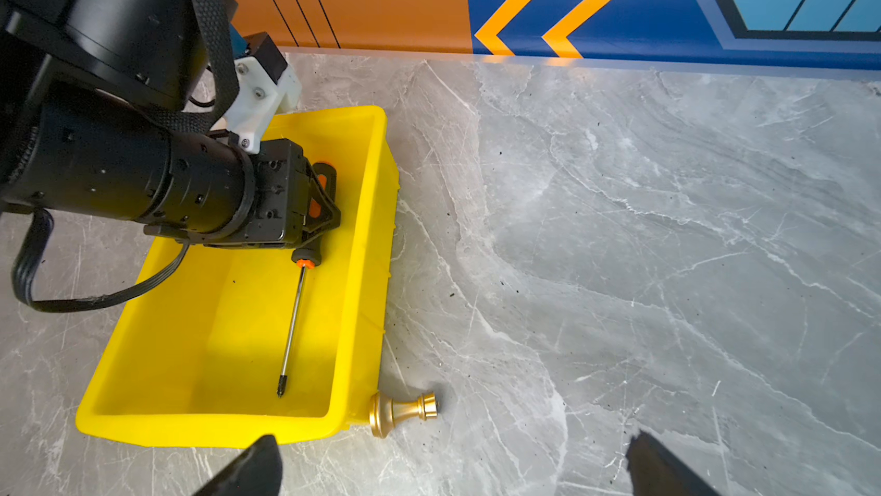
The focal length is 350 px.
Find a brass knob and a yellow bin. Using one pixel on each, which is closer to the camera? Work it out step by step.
Brass knob: at (387, 412), depth ≈ 24.4 cm
Yellow bin: at (182, 386), depth ≈ 28.5 cm
Depths: 24.4 < 28.5
Closer to the camera: brass knob
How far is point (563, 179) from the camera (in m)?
0.33
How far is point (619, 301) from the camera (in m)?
0.27
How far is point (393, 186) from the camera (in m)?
0.33
